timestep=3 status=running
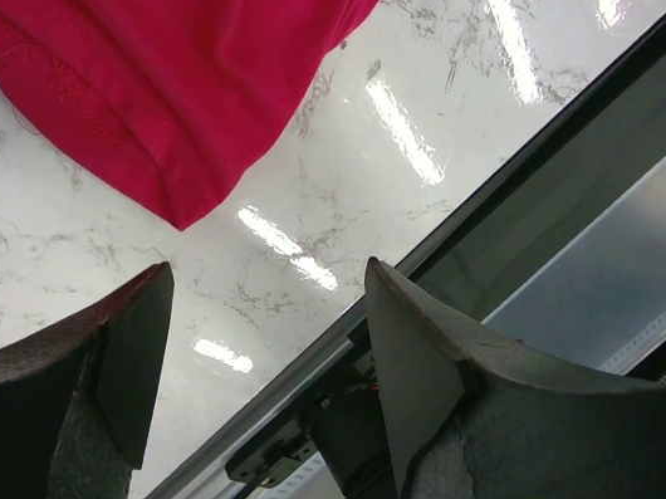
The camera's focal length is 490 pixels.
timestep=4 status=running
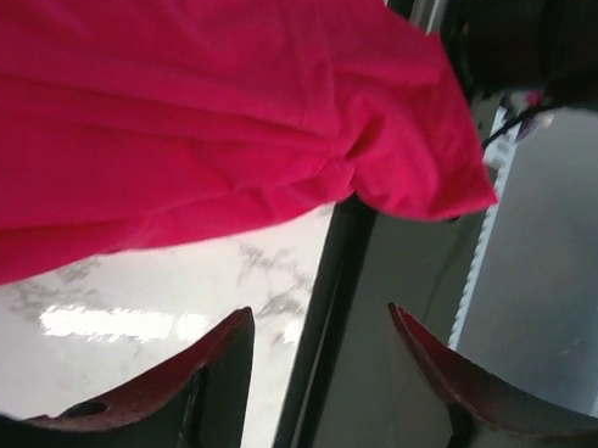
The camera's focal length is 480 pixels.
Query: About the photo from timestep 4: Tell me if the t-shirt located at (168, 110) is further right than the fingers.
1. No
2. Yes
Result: 1.
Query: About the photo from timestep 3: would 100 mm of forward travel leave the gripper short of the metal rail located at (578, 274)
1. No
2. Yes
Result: 2.
